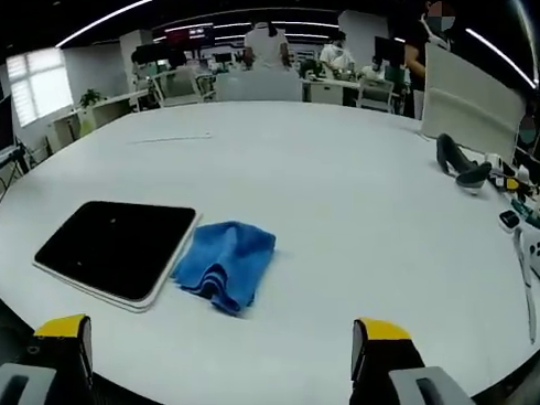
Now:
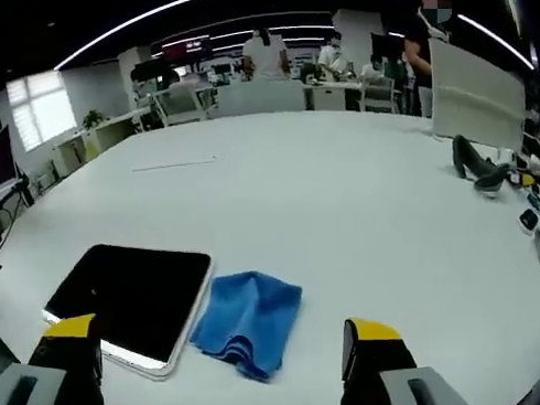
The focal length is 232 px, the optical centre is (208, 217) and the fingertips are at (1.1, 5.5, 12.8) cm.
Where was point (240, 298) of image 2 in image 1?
[220, 243]
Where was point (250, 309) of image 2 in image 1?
[228, 251]
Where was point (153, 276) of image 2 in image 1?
[141, 226]
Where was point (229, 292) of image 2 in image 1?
[210, 239]
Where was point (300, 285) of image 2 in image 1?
[274, 234]
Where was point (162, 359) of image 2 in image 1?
[142, 294]
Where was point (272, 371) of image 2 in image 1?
[245, 306]
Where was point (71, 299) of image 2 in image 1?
[61, 248]
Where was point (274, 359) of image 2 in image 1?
[247, 293]
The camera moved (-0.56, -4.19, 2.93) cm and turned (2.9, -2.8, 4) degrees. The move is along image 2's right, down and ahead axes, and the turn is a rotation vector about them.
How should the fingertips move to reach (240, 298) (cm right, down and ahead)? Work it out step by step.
Same point in image 1: (220, 243)
Lens distortion: too large to triangulate
Estimated depth ≈ 22.0 cm
Right of the camera ≈ 3.2 cm
Down from the camera ≈ 8.1 cm
From the fingertips = (right, down, depth) - fingertips = (3.2, 8.1, 22.0) - (1.1, 5.5, 12.8) = (2.1, 2.6, 9.2) cm
Between the fingers? no
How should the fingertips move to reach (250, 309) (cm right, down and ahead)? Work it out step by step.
Same point in image 1: (228, 251)
Lens distortion: too large to triangulate
Estimated depth ≈ 19.7 cm
Right of the camera ≈ 3.8 cm
Down from the camera ≈ 8.4 cm
From the fingertips = (right, down, depth) - fingertips = (3.8, 8.4, 19.7) - (1.1, 5.5, 12.8) = (2.7, 2.9, 6.9) cm
Between the fingers? no
